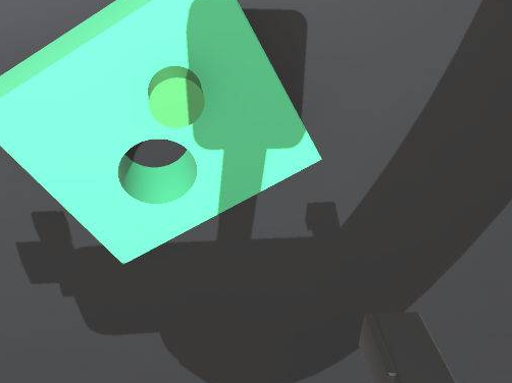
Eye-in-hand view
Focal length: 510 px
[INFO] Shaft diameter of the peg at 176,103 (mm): 17
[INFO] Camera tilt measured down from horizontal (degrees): 51
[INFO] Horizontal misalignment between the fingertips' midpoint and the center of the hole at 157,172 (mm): 15
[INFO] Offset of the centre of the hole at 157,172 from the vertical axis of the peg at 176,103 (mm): 33
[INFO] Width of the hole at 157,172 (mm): 29
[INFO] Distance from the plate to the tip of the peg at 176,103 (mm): 9
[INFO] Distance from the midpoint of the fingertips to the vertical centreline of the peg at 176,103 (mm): 25
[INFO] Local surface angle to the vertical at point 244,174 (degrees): 90
